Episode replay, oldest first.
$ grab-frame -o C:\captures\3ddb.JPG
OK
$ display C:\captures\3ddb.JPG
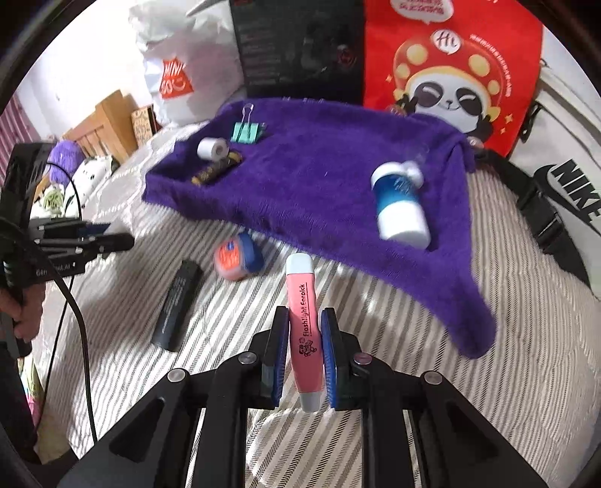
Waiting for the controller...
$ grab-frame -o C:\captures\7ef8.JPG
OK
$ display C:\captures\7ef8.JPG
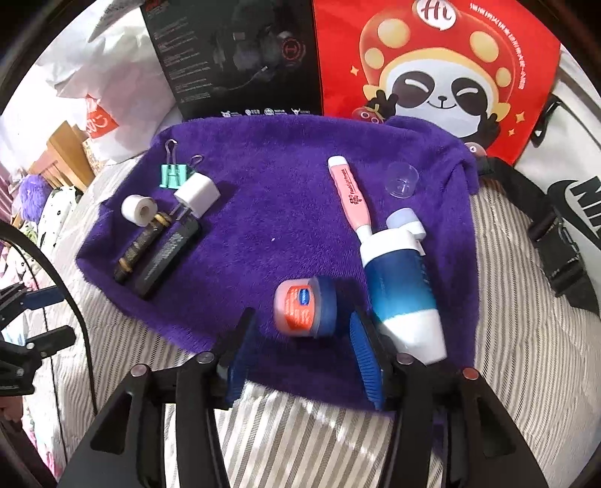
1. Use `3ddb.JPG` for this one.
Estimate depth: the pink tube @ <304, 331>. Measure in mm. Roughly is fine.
113
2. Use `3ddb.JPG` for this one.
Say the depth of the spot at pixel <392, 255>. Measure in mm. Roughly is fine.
139
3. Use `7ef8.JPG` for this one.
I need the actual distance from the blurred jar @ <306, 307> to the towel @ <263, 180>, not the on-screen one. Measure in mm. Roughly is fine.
129
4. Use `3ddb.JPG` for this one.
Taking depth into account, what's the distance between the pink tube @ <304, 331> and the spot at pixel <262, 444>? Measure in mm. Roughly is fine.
87
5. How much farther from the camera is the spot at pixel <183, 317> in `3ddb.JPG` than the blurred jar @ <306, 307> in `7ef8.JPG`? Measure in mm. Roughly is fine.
38
